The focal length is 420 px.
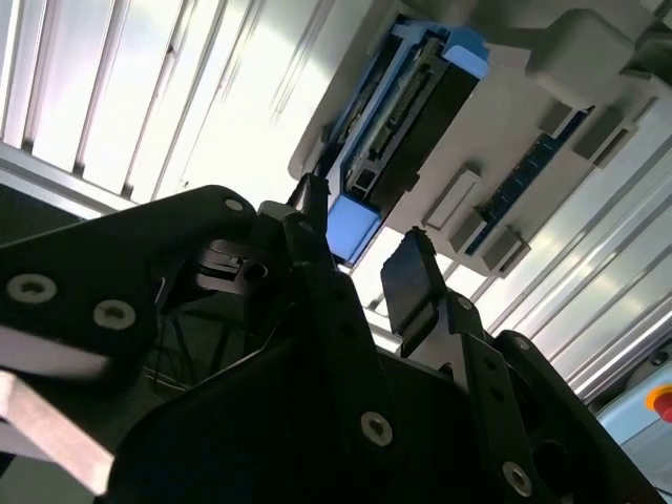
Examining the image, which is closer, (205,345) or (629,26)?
(629,26)

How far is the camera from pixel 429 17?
0.899 feet

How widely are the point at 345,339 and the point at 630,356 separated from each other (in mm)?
481

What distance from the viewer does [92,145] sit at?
0.326 metres

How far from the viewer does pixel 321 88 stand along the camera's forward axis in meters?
0.304

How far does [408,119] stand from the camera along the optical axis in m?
0.162

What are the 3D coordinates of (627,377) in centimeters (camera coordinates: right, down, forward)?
(31.3, 13.6, 43.9)

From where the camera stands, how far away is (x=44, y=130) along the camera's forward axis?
0.320 meters

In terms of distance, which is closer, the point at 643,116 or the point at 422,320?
the point at 422,320

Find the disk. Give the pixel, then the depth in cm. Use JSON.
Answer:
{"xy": [404, 126], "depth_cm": 16.4}

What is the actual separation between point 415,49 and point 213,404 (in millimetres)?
163

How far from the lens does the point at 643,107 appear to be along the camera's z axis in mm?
304

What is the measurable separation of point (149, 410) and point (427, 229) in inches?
11.85

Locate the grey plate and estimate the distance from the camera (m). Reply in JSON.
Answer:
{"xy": [557, 74], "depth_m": 0.162}

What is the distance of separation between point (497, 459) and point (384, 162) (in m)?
0.125

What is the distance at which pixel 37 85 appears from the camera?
11.97 inches

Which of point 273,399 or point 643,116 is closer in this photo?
point 273,399

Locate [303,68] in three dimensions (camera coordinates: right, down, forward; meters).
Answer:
(-0.022, -0.130, 0.298)

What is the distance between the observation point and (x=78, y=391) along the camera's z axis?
6.1 centimetres
